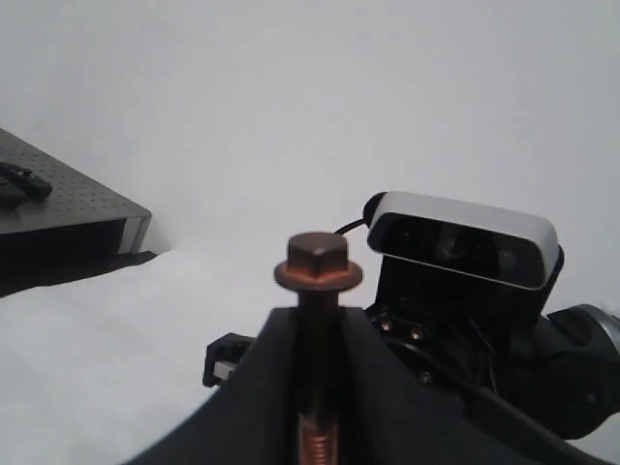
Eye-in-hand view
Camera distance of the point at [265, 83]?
Roughly 0.782 metres.
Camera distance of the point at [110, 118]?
Roughly 0.892 metres.
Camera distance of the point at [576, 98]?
Roughly 0.642 metres.
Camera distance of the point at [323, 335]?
Roughly 0.102 metres.
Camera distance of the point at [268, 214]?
Roughly 0.806 metres.
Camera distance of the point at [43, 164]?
Roughly 0.884 metres.
